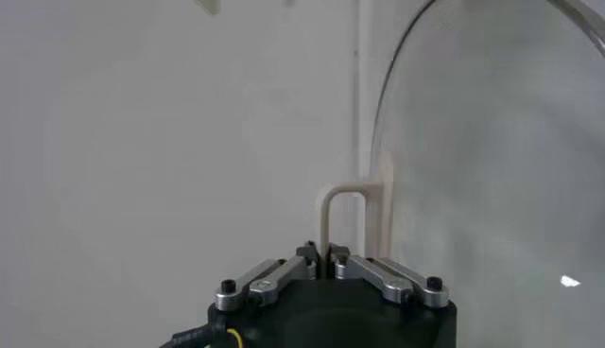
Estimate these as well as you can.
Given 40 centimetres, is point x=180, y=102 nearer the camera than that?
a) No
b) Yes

a

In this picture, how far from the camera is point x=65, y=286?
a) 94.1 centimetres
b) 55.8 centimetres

b

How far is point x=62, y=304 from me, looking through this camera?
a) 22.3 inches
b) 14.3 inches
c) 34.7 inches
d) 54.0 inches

a

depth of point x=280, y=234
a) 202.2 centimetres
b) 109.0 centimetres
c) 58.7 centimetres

c

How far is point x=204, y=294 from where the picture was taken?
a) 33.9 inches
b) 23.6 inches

b

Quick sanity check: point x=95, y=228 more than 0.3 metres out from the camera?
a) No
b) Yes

b

